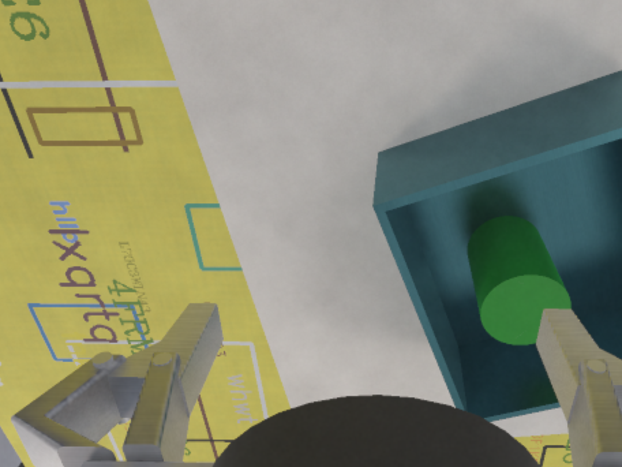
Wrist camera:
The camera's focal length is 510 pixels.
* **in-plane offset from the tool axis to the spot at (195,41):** 11 cm to the left; 6 cm up
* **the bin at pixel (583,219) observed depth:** 34 cm
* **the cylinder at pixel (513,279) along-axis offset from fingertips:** 11 cm
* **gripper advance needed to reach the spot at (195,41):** 19 cm
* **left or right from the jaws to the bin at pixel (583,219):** right
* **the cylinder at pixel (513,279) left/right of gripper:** right
